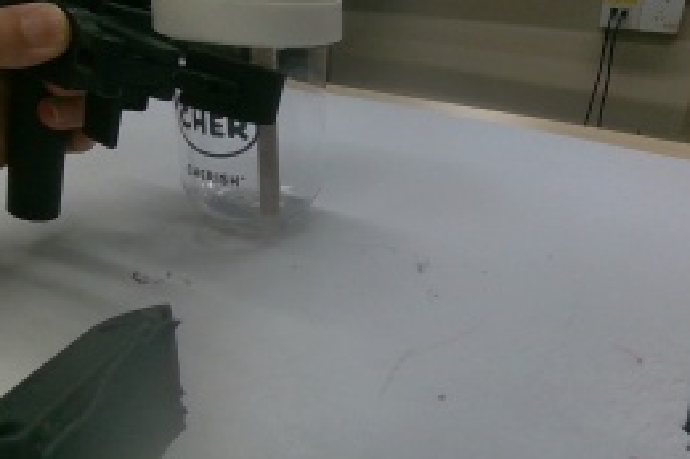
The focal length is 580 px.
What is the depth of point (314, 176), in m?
0.28
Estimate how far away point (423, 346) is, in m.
0.22
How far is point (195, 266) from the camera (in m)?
0.28
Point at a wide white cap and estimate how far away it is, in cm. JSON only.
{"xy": [234, 9], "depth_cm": 22.4}
